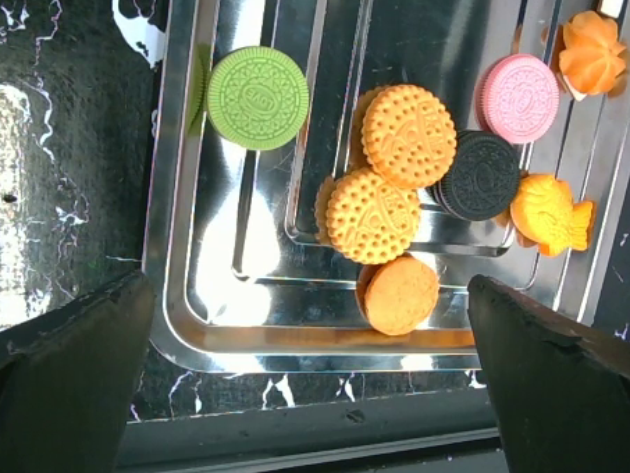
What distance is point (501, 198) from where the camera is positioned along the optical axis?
0.275 meters

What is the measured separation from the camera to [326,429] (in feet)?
1.033

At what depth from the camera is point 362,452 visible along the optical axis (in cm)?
31.9

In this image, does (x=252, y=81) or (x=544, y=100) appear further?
(x=544, y=100)

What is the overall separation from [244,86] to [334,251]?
3.58 inches

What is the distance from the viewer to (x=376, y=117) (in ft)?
0.792

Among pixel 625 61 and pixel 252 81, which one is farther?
pixel 625 61

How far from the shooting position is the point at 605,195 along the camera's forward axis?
0.308 metres

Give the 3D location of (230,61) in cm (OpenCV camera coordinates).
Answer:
(-3.6, -7.3, 22.5)

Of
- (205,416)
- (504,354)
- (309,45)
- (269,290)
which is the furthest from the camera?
(205,416)

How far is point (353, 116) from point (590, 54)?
0.130 metres

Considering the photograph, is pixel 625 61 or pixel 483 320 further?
pixel 625 61

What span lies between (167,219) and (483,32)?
178 millimetres

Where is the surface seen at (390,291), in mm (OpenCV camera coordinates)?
(38, 28, 276)

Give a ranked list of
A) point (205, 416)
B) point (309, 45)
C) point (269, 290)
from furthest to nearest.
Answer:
point (205, 416), point (269, 290), point (309, 45)

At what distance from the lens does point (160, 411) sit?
262mm

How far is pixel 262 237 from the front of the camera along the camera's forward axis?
0.256 m

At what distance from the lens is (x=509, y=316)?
0.120 meters

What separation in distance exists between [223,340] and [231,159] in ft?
0.280

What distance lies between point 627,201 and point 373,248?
17.5cm

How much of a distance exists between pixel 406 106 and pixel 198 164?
0.098 m

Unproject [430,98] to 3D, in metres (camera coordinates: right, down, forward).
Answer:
(0.054, -0.065, 0.251)

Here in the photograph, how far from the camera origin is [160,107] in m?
0.221
